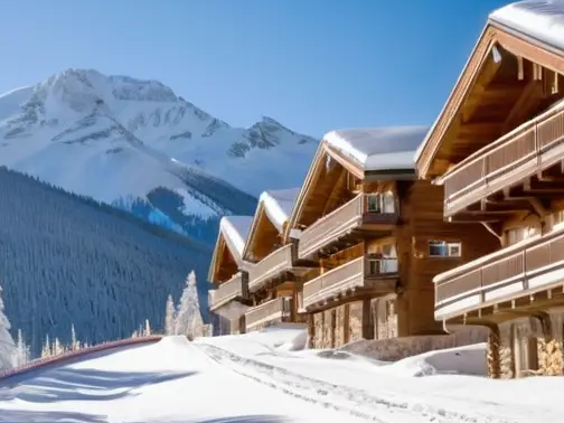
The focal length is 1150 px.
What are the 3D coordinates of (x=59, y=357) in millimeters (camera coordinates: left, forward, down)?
(12216, 63081, 8032)

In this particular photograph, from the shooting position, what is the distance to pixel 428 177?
36.1 metres

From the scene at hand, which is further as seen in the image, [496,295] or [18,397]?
[18,397]

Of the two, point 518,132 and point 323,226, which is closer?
point 518,132

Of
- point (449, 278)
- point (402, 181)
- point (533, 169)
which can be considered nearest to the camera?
point (533, 169)

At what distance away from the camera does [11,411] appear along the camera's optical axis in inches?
1165

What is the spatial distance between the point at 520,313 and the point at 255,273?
125 ft

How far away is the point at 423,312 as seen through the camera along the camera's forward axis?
4199cm

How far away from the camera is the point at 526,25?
25142 mm

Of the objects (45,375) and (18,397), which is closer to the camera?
(18,397)

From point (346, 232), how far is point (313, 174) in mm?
5801

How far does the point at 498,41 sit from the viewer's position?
89.2 ft

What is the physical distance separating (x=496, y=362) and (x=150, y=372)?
668 inches

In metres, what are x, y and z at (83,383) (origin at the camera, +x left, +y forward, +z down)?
(7.44, 42.98, 6.44)

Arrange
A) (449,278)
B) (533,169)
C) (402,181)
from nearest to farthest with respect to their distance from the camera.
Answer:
(533,169), (449,278), (402,181)

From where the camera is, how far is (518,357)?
30983 millimetres

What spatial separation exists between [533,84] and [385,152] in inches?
480

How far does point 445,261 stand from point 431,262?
0.55 m

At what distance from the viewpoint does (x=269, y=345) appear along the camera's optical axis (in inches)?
2291

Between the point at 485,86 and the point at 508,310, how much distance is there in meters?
5.99

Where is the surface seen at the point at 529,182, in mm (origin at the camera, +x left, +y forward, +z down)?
(-5734, 26681, -660)

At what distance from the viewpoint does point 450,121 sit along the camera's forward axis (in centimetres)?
3155

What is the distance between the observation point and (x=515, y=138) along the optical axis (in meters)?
26.6
